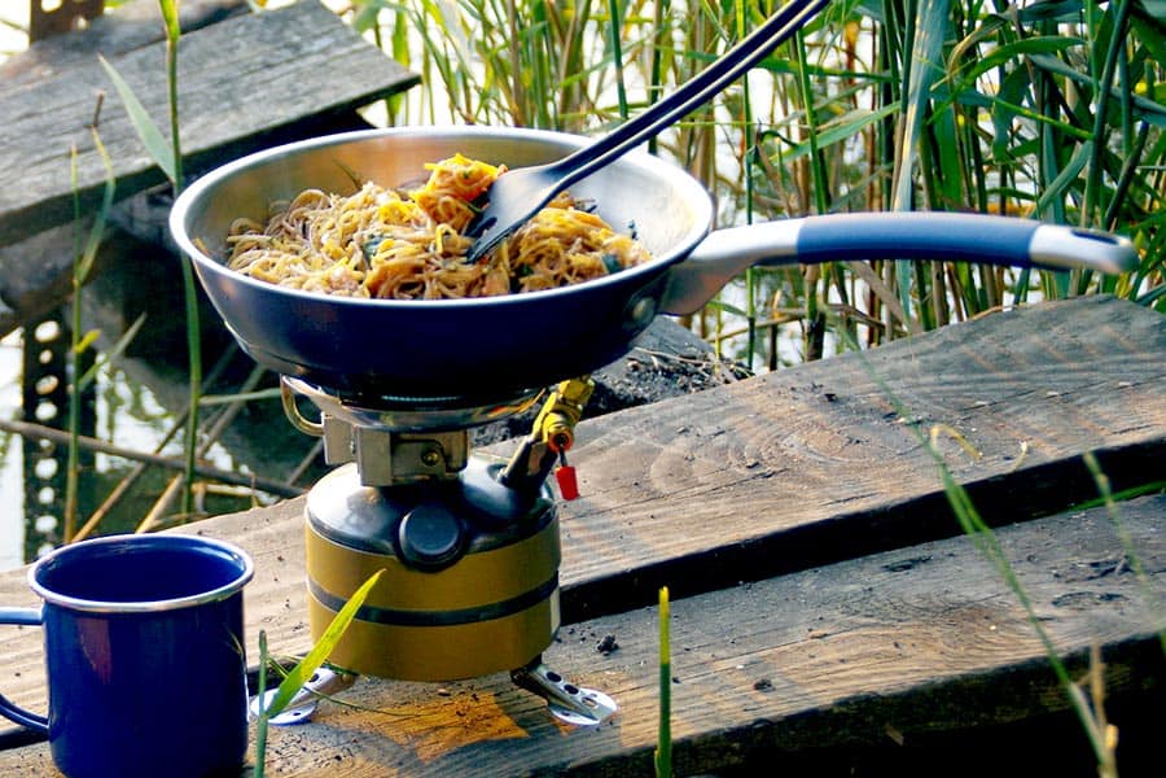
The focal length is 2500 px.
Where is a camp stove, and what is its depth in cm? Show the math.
Location: (442, 537)
Opposite edges: (364, 397), (566, 721)
Size in pixels = √((566 - 364)² + (721 - 397)²) = 382 px
Real size ≈ 14.8 cm
Depth = focal length × real size / size in pixels = 2500 × 14.8 / 382 = 96.9 cm
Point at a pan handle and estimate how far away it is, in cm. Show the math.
Location: (889, 247)
Opposite edges: (671, 270), (1126, 239)
Size in pixels = √((1126 - 671)² + (270 - 239)²) = 456 px
Real size ≈ 16.5 cm
Depth = focal length × real size / size in pixels = 2500 × 16.5 / 456 = 90.5 cm
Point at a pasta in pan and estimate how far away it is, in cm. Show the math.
Location: (425, 240)
Opposite edges: (227, 240), (647, 252)
Size in pixels = √((647 - 227)² + (252 - 240)²) = 420 px
Real size ≈ 15.9 cm
Depth = focal length × real size / size in pixels = 2500 × 15.9 / 420 = 94.6 cm
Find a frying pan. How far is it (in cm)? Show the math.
Location: (552, 315)
Opposite edges: (202, 283), (1129, 244)
Size in pixels = √((1129 - 202)² + (283 - 244)²) = 928 px
Real size ≈ 33.5 cm
Depth = focal length × real size / size in pixels = 2500 × 33.5 / 928 = 90.2 cm
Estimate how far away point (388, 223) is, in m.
0.950
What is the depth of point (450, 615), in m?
0.964
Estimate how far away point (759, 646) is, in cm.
103.5
